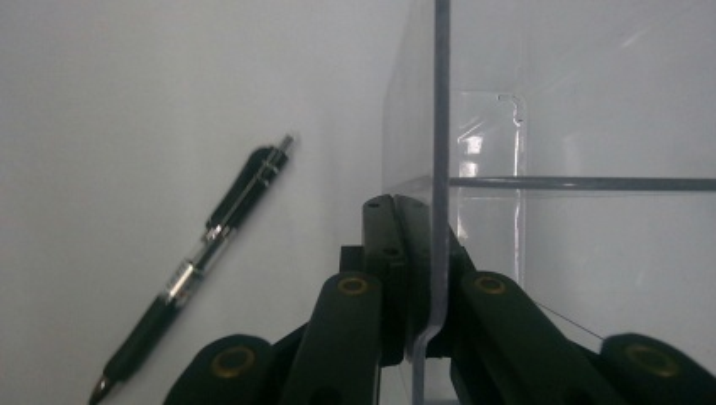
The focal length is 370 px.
Give the depth of the spot at pixel <97, 110> relative to the camera.
[A] 17.5cm [B] 35.7cm [C] 148.8cm [D] 72.9cm
-> [A] 17.5cm
Find the distance between the spot at pixel <634, 321> and the camera.
[A] 11.8cm [B] 20.6cm [C] 6.8cm
-> [B] 20.6cm
does the camera sit more than 30cm from the spot at pixel <259, 211>
[A] Yes [B] No
-> [B] No
Estimate the camera's range to the spot at pixel <276, 277>.
[A] 17.9cm [B] 32.8cm
-> [A] 17.9cm
Could you estimate how far the spot at pixel <541, 19> is from the camera?
[A] 40.0cm [B] 21.2cm
-> [B] 21.2cm
